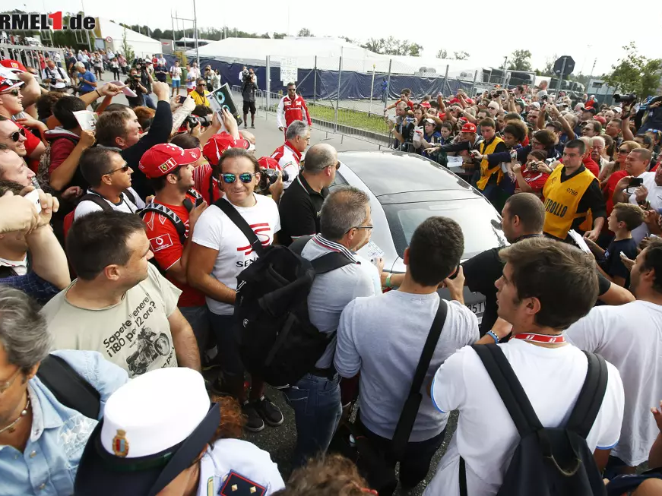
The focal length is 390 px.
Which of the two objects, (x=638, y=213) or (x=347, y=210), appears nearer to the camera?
(x=347, y=210)

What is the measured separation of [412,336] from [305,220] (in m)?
1.87

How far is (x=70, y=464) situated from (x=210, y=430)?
59 centimetres

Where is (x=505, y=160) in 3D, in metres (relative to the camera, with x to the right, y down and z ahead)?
(2.73, -1.37, 6.10)

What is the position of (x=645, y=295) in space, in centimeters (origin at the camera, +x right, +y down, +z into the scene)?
(163, 24, 202)

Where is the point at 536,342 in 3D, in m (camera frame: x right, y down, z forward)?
(0.79, 0.36, 1.50)

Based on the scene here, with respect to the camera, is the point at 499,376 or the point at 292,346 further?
the point at 292,346

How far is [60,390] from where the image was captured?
1.33m

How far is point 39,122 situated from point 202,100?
5284mm

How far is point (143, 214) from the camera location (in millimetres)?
2731

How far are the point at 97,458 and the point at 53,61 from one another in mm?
22893

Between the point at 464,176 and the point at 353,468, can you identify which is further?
the point at 464,176

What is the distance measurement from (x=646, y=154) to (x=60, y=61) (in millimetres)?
23265

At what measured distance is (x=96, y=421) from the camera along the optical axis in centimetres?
139

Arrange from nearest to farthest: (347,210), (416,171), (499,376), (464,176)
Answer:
1. (499,376)
2. (347,210)
3. (416,171)
4. (464,176)

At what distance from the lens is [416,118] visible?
10.4m

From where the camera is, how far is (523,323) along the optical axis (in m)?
1.57

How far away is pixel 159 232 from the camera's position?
264cm

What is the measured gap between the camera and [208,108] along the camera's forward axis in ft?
22.6

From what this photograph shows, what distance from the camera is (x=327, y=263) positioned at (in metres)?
2.10

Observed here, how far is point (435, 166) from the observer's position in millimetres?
4922

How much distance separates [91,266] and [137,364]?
0.53 m

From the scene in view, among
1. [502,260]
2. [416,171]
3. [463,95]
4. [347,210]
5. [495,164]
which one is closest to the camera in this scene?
[502,260]
